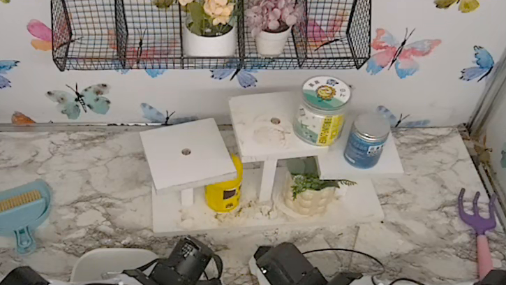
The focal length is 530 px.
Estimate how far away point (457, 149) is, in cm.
119.7
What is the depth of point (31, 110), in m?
1.255
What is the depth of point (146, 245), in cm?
103.7
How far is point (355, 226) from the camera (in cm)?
106.6
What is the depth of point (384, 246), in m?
1.040
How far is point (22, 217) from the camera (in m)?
1.067
